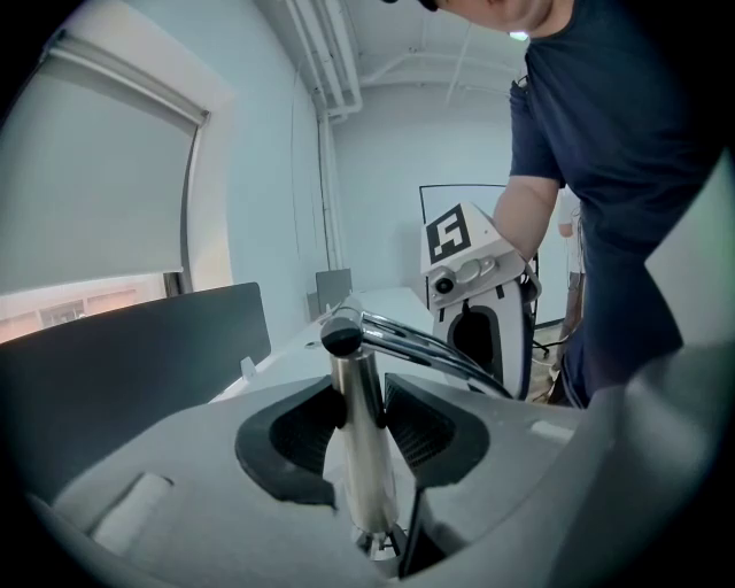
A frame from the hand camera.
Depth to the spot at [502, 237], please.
about 5.1 inches
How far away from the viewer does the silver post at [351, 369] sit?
about 3.4 inches
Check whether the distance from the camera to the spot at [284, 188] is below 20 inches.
nope
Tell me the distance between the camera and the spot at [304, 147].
about 42.6 inches
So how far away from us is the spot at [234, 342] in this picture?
about 15.1 inches
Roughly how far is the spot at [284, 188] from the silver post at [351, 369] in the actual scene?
about 41.5 inches
